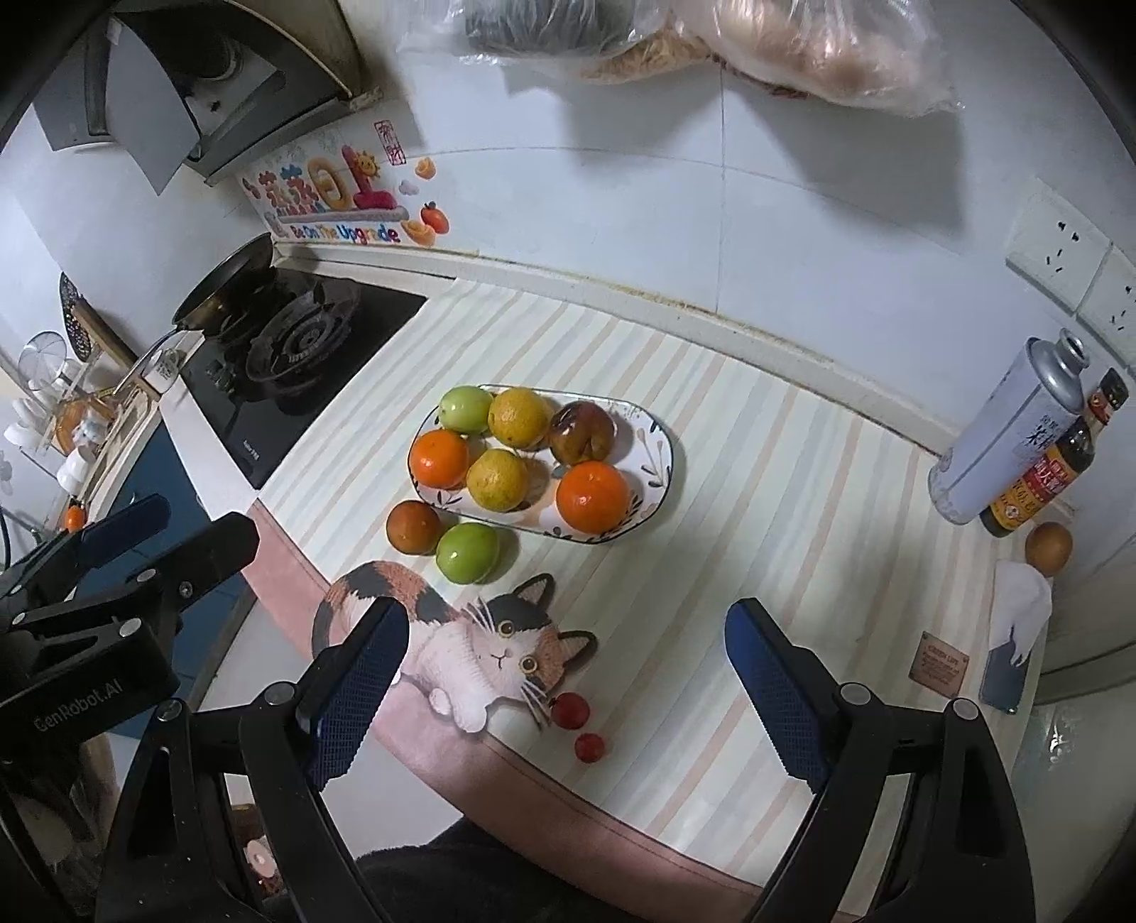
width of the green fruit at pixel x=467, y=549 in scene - 6 cm
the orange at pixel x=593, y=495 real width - 6 cm
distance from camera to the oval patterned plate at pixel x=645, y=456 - 43 cm
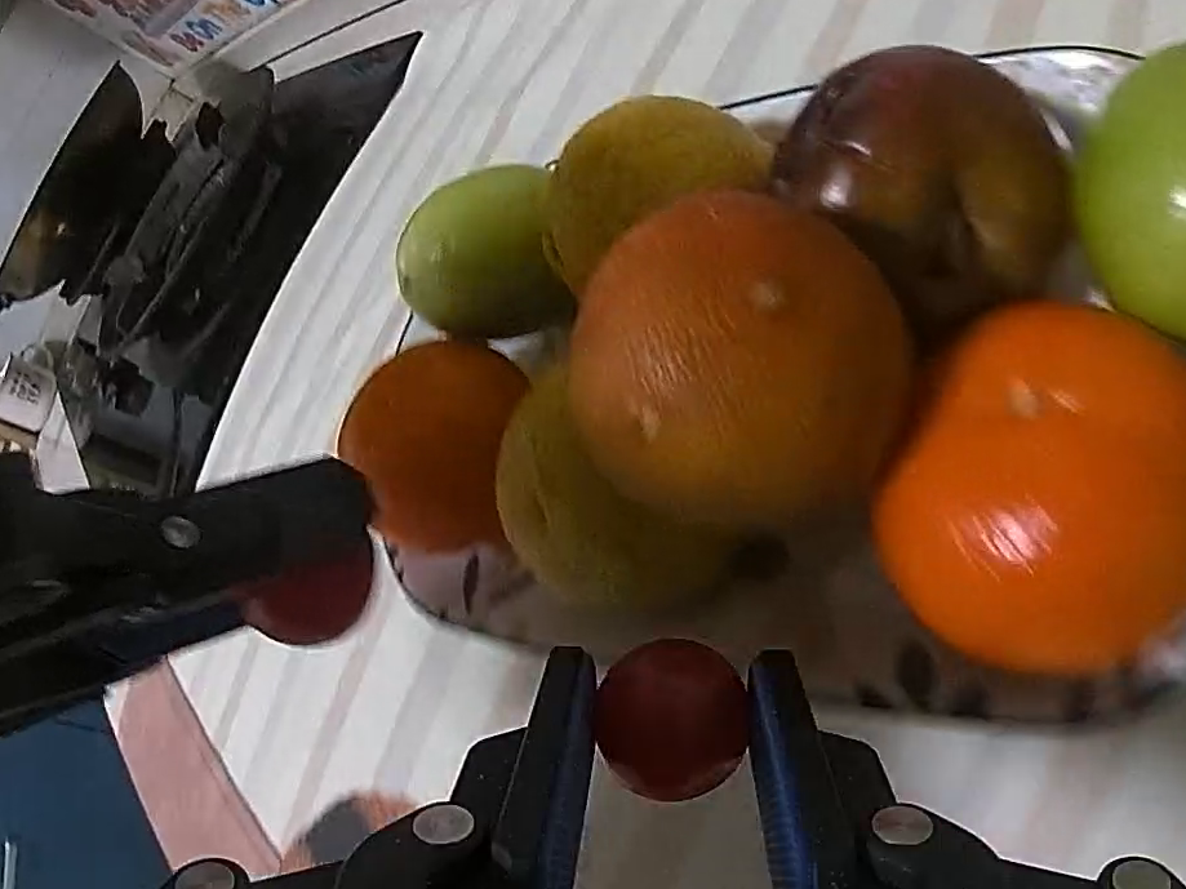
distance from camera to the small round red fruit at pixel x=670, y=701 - 12 cm
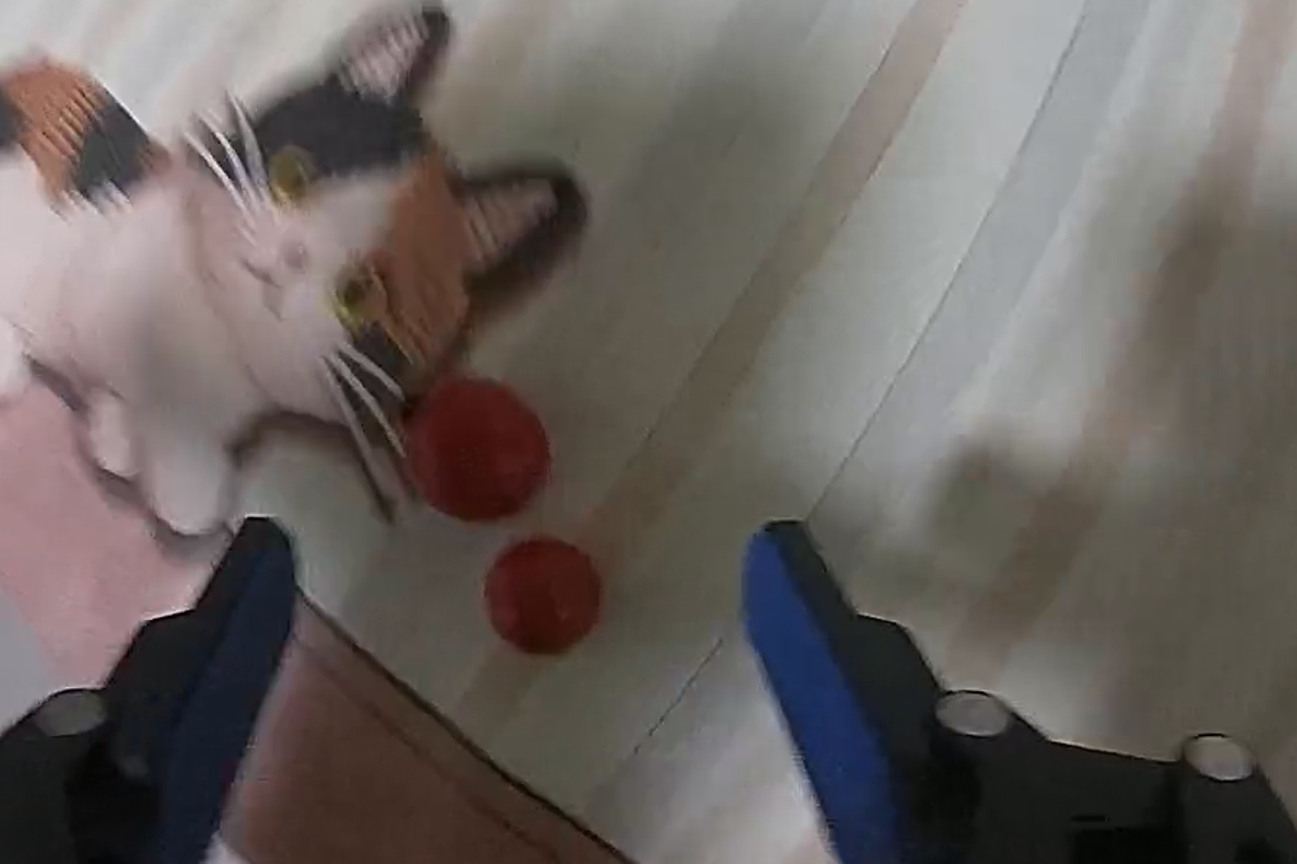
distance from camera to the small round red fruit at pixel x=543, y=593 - 19 cm
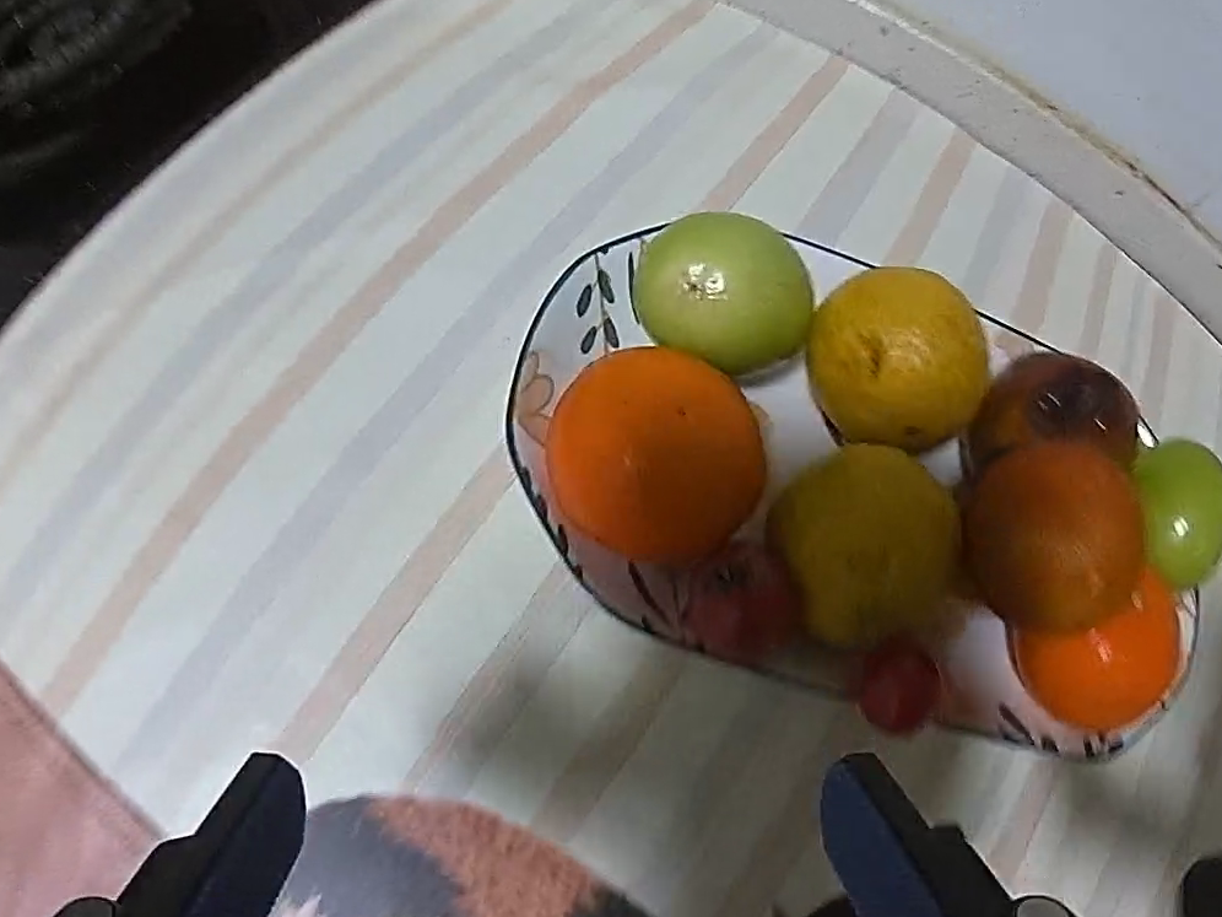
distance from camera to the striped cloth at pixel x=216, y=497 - 24 cm
